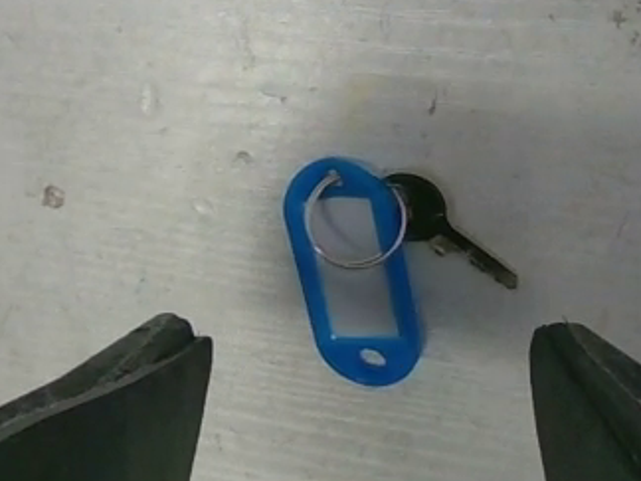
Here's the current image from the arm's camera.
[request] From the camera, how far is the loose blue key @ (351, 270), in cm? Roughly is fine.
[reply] approx. 17 cm
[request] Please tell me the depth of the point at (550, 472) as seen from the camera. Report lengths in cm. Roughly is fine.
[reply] approx. 13 cm
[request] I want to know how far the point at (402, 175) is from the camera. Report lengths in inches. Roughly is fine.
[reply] approx. 6 in
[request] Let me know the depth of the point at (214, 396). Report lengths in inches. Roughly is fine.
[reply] approx. 8 in
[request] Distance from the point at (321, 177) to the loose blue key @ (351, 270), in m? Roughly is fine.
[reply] approx. 0.02 m
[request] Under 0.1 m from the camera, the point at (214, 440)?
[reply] no
